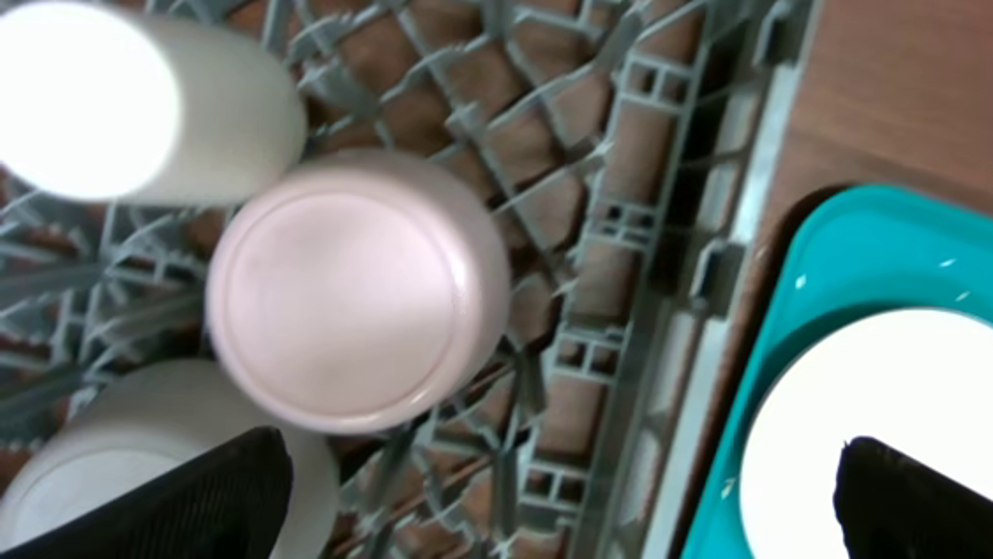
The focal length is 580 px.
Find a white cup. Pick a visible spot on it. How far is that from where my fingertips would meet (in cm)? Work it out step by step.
Where the fingertips would meet: at (559, 459), depth ≈ 9.5 cm
White cup: at (154, 115), depth ≈ 16.6 cm
Forward = object depth − fingertip depth = 16.6 − 9.5 = 7.1 cm
Right of the fingertips ≈ -11.9 cm
Down from the fingertips ≈ -7.5 cm
Straight-line distance = √(forward² + right² + down²) = √(7.1² + (-11.9)² + (-7.5)²) = 15.8 cm
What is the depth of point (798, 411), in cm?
31.6
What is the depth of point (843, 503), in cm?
9.4
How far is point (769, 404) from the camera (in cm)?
30.9
